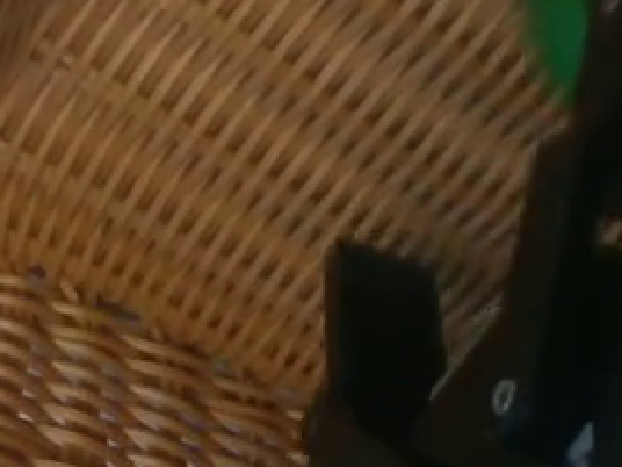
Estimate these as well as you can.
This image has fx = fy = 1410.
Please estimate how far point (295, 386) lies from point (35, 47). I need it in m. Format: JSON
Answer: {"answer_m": 0.109}
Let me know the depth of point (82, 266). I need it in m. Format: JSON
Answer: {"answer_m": 0.329}
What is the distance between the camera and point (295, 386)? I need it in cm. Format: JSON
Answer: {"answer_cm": 35.1}
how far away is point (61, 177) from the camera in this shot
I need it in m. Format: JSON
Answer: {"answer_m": 0.313}
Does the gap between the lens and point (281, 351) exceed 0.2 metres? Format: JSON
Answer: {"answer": true}
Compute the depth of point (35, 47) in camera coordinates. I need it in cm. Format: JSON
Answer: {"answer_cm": 29.4}
